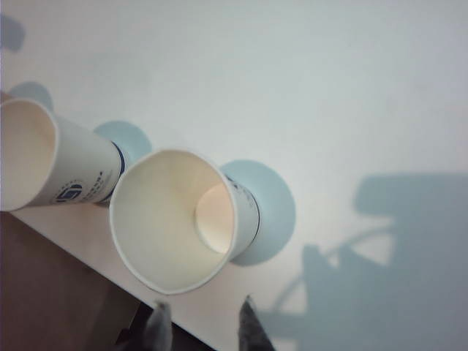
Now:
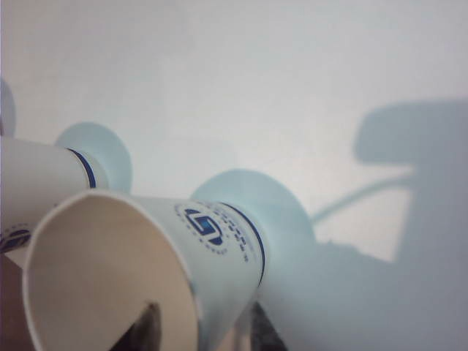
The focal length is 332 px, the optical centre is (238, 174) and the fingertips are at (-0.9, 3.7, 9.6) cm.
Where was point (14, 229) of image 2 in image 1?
[74, 183]
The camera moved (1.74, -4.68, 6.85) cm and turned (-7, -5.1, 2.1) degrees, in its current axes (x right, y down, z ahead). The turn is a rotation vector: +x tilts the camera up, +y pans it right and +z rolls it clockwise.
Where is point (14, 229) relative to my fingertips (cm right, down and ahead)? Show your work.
Same point in image 1: (74, 183)
Lens distortion: small
With the camera's turn undone = (74, 183) rotated by (7, 5.1, -2.1) degrees = (109, 148)
Disparity in x = 109 - 14 = 95 px
Pixels from centre = 109 - 238 = -129 px
Depth = (focal length × move right - pixels from centre × move ahead) / disparity = (332 × 1.74 - (-129) × 6.85) / 95 = (577.68 - (-883.65)) / 95 = 1461.33 / 95 = 15.4 cm
Right of the camera = (x - centre x) × depth / focal length = (14 - 238) × 15.4 / 332 = -10.4 cm
Down from the camera = (y - centre y) × depth / focal length = (229 - 174) × 15.4 / 332 = 2.6 cm
From the fingertips = (right, down, depth) - fingertips = (-10.4, 2.6, 15.4) - (-0.9, 3.7, 9.6) = (-9.5, -1.1, 5.8) cm
Between the fingers? no
